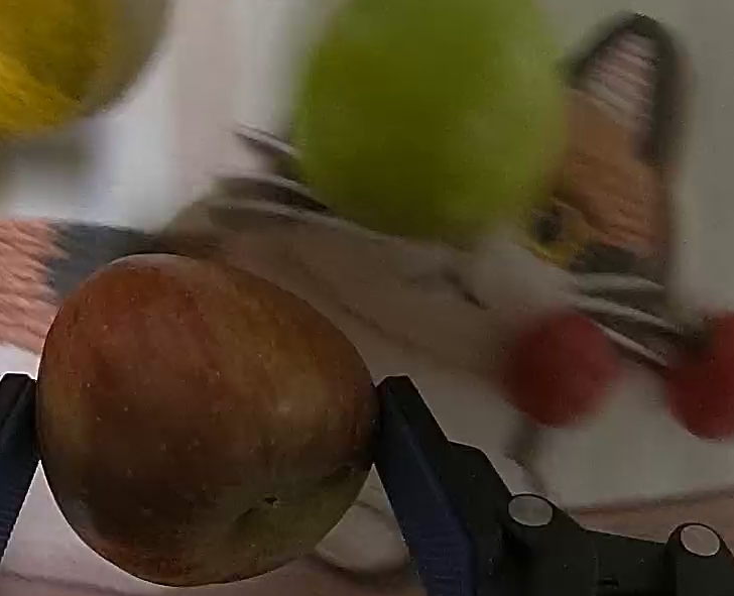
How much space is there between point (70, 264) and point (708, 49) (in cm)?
18.5

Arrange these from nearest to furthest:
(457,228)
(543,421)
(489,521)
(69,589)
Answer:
(489,521), (457,228), (543,421), (69,589)

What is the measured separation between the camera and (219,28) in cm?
14.6

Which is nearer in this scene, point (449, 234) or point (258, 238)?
point (449, 234)

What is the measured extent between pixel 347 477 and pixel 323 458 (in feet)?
0.034

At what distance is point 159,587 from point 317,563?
0.154ft

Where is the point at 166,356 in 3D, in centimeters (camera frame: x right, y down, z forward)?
(-2.7, 0.8, 8.3)

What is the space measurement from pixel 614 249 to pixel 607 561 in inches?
3.57

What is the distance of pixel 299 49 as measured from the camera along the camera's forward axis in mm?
146

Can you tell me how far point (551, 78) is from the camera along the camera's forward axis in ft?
0.355

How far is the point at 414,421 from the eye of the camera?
0.331 ft

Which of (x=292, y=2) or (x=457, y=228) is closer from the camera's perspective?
(x=457, y=228)

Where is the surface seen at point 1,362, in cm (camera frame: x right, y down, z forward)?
(-10.2, 2.1, 15.6)

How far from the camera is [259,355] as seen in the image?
8.8 centimetres

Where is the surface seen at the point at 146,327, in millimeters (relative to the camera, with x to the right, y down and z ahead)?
(-31, 4, 85)

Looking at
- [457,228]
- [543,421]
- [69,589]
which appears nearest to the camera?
[457,228]

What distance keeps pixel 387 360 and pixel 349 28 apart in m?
0.079

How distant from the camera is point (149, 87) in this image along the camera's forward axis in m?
0.148

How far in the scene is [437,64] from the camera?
101 mm

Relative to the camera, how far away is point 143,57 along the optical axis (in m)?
0.147

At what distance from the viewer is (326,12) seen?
0.476 feet

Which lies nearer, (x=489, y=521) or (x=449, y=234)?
(x=489, y=521)

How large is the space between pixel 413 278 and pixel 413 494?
67 mm
